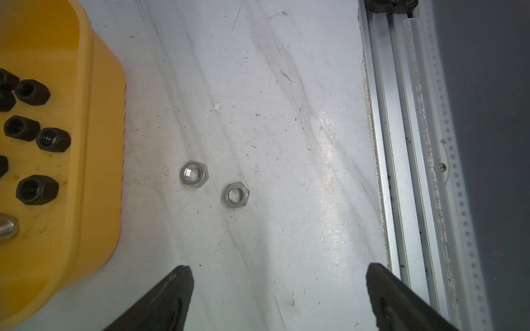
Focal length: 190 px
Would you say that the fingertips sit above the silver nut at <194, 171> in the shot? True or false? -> False.
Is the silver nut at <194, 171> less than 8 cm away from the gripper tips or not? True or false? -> False
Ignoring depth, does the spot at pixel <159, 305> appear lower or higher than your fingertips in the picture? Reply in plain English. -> The spot at pixel <159, 305> is lower in the picture.
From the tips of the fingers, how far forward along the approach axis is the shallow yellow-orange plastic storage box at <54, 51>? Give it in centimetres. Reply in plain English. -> The gripper's remaining advance to be level with the shallow yellow-orange plastic storage box at <54, 51> is 15.2 cm.
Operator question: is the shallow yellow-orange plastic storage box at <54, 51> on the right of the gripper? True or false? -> False
